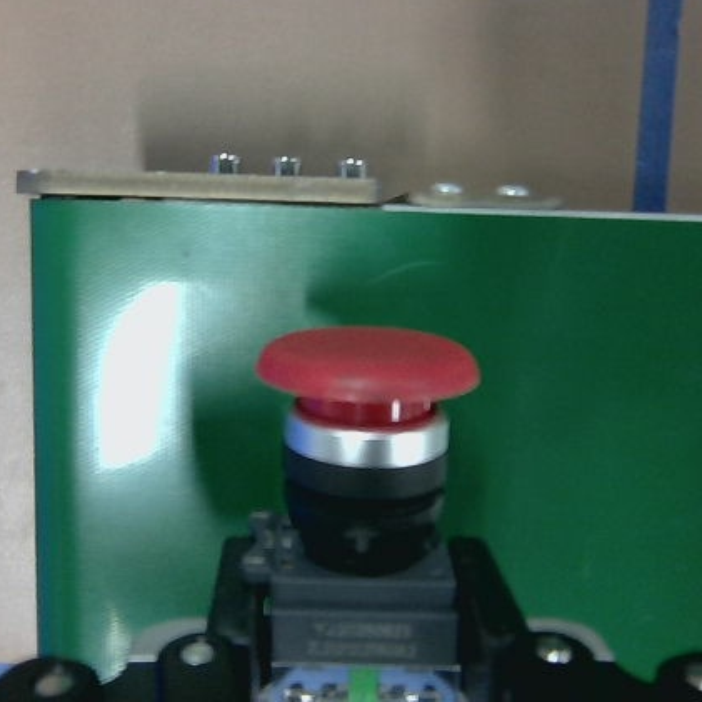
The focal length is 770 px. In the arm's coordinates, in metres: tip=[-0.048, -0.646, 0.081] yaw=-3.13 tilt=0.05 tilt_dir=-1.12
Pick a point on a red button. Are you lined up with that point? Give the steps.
Red button: pixel (364, 404)
Going straight down, the gripper lands at: (366, 582)
Error right in the image ~ -0.001 m
Error up in the image ~ 0.042 m
Image right, in the arm's axes = (cos(yaw), sin(yaw)) = (cos(-3.13), sin(-3.13)) = (-1.000, -0.012)
Image up, in the arm's axes = (-sin(yaw), cos(yaw)) = (0.012, -1.000)
Move = error right * image right + error up * image up = -0.001 * (-1.000, -0.012) + 0.042 * (0.012, -1.000) = (0.002, -0.042) m
Goal = tip + move = (-0.048, -0.646) + (0.002, -0.042) = (-0.046, -0.688) m
Length of the move = sqrt(0.002**2 + (-0.042)**2) = 0.042 m
Lined up (within 0.02 m)? 0.042 >= 0.02, so no
